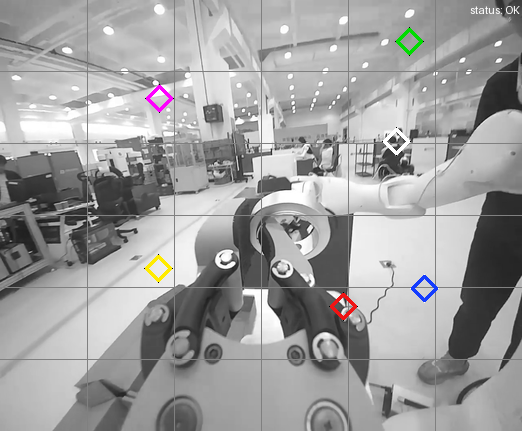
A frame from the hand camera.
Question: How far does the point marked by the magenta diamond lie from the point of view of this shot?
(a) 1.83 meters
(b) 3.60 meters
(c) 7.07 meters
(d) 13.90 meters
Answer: c

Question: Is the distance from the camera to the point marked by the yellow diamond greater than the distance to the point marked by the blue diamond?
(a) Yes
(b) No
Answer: a

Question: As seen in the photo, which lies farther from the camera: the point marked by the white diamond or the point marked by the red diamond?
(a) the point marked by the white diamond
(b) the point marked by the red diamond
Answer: a

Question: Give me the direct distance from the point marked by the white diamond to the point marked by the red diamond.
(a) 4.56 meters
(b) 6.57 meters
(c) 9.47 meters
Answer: b

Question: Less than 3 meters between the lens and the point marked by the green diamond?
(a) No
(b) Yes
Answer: a

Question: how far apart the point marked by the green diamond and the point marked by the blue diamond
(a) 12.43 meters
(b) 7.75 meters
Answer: b

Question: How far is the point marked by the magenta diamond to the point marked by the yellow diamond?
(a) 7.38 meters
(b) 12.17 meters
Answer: a

